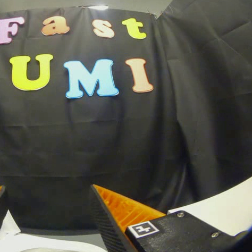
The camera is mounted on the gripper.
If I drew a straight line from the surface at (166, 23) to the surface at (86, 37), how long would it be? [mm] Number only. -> 706
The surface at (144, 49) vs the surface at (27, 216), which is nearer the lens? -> surface at (27, 216)
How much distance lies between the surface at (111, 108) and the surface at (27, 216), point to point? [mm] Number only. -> 999
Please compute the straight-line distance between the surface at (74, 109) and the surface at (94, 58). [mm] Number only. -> 462
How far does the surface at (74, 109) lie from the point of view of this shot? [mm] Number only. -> 1022
